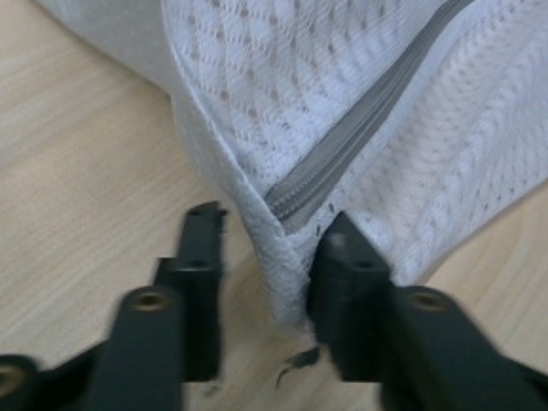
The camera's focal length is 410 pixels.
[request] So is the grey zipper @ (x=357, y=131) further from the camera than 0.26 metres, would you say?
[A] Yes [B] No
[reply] B
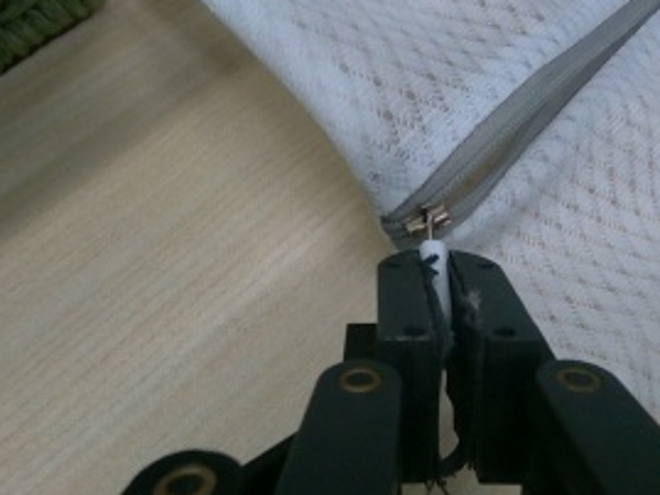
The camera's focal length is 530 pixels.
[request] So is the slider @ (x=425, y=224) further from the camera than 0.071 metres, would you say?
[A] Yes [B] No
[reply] A
